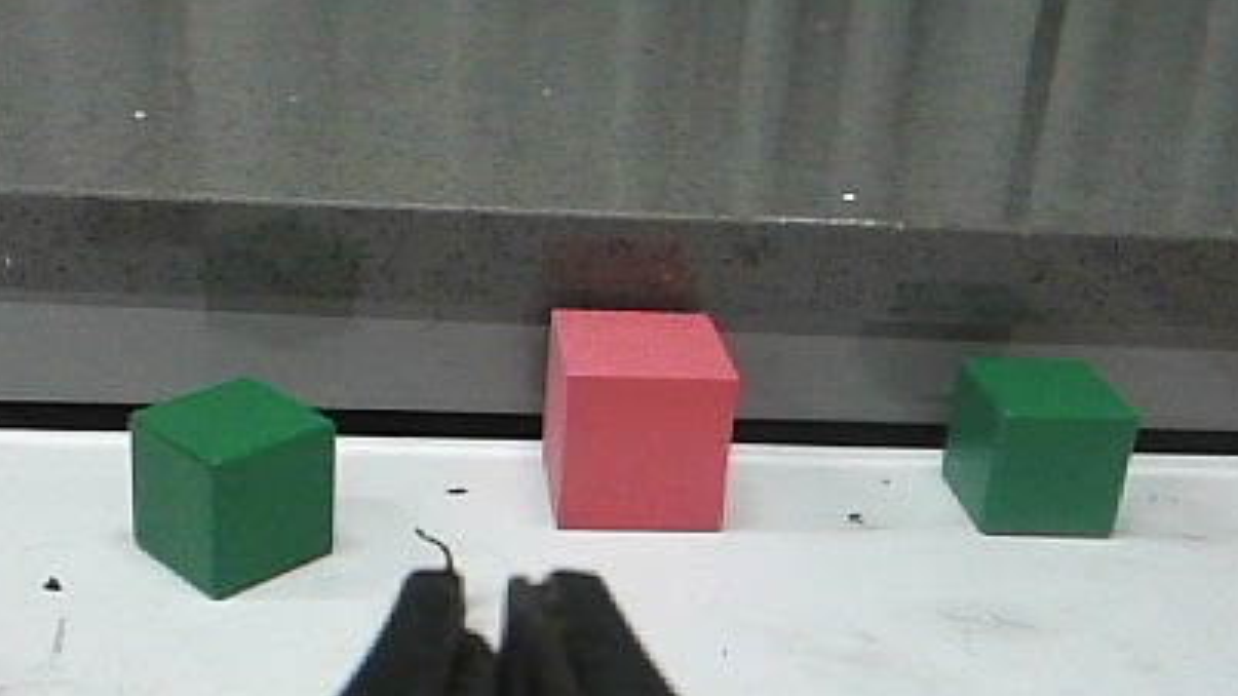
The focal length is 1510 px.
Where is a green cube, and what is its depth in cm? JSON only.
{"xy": [232, 460], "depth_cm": 46.5}
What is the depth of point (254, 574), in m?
0.486
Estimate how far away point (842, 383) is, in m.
0.599
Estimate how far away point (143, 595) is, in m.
0.479
